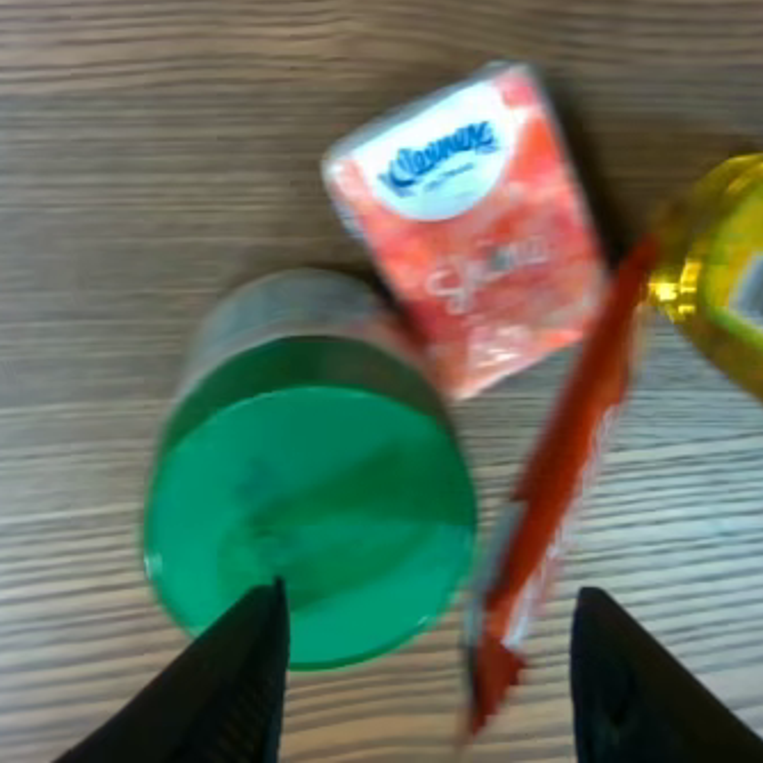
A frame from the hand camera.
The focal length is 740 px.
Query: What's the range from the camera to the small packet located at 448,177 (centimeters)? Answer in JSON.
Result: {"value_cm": 18.0}
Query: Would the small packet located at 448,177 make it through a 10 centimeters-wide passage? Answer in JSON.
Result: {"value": true}
